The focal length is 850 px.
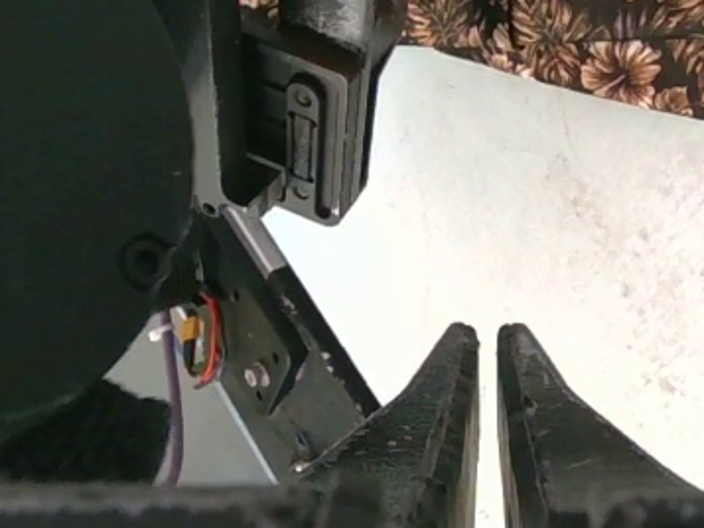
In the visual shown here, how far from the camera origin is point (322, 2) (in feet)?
0.573

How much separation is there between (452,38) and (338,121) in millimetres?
85

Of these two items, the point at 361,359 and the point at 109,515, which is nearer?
the point at 109,515

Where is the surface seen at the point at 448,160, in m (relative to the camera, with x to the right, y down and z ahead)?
(0.034, -0.036, 0.294)

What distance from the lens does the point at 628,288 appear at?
9.58 inches

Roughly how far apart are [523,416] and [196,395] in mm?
452

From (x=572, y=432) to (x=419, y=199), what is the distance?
227 millimetres

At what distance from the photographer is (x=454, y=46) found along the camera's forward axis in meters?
0.259

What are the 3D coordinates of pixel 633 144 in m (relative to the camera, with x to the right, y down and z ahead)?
(0.078, -0.033, 0.226)

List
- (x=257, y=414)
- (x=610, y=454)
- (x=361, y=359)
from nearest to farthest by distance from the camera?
(x=610, y=454) < (x=361, y=359) < (x=257, y=414)

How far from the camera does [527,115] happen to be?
256 mm

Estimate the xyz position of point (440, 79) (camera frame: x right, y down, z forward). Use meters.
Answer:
(0.031, -0.062, 0.284)

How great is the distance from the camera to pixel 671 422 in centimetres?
24.4

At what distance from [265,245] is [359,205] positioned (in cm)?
9.4

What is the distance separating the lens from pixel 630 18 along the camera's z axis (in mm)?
202

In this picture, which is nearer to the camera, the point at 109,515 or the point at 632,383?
the point at 109,515

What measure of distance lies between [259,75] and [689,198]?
11.5 cm

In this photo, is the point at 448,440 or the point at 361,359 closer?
the point at 448,440

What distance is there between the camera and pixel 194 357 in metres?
0.500

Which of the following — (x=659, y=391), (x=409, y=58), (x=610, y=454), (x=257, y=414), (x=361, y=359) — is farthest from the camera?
(x=257, y=414)

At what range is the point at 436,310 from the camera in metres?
0.325

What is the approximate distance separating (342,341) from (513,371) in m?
0.284

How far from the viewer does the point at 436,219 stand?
308 mm
